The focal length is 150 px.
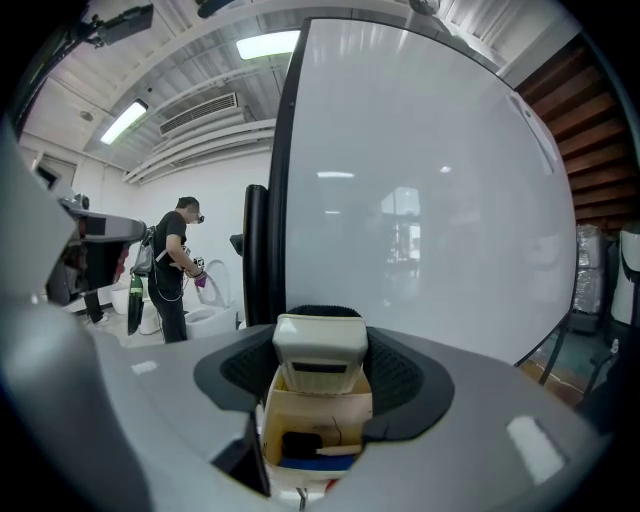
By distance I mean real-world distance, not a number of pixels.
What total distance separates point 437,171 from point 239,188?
2.48m

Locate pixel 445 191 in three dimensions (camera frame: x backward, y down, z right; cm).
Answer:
(-13.9, -7.3, 14.4)

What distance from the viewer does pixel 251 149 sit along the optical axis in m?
1.90

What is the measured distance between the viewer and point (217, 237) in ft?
6.59

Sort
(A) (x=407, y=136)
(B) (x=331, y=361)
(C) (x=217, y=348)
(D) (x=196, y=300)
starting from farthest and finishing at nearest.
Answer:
(D) (x=196, y=300)
(A) (x=407, y=136)
(B) (x=331, y=361)
(C) (x=217, y=348)

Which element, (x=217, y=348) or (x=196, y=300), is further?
(x=196, y=300)

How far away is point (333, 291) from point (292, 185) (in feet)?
0.36

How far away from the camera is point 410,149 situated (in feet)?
0.45

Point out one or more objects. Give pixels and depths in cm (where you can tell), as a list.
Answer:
- eraser (320,355): 7.4 cm
- whiteboard (420,200): 14.0 cm
- open cardboard box (317,425)

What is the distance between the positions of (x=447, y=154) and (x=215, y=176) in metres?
2.91

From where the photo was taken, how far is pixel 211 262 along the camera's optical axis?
165.2 centimetres

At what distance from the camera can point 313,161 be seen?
5.51 inches

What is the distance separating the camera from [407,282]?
0.467 feet

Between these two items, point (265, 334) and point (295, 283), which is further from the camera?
point (295, 283)

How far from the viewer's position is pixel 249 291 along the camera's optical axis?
0.13 metres

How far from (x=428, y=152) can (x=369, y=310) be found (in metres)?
0.20

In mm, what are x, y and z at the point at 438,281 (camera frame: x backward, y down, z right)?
(-143, 31, 131)

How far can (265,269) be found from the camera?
0.14 meters
